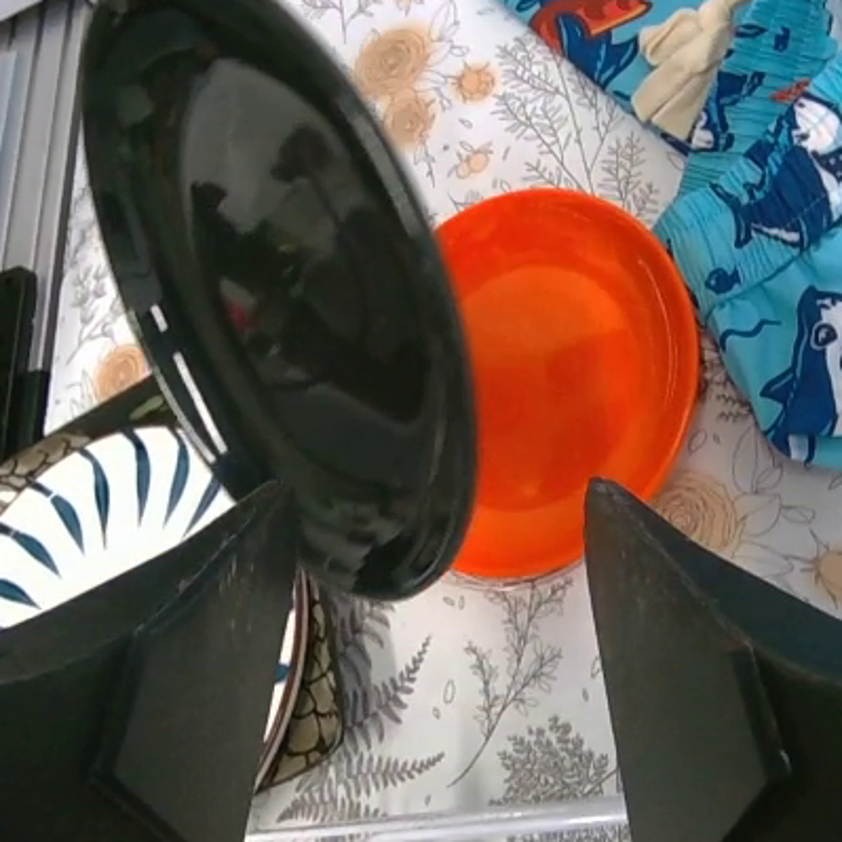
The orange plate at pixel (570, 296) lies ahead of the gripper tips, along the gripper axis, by 15.2 cm.
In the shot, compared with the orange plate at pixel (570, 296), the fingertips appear lower.
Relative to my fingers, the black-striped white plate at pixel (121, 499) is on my left.
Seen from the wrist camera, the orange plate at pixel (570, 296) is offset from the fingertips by 4.8 cm to the right.
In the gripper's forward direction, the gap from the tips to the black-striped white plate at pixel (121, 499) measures 13.1 cm.
